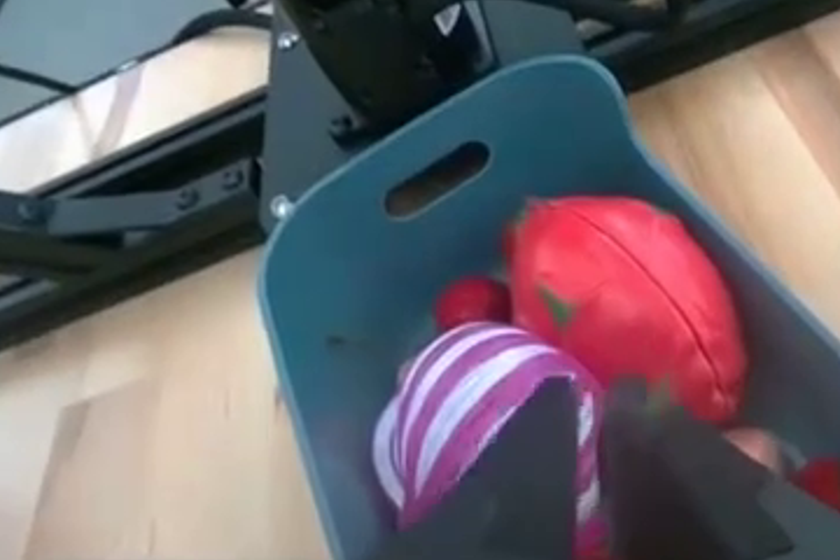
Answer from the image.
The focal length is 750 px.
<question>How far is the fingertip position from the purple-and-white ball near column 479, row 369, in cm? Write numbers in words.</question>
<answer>Five centimetres</answer>
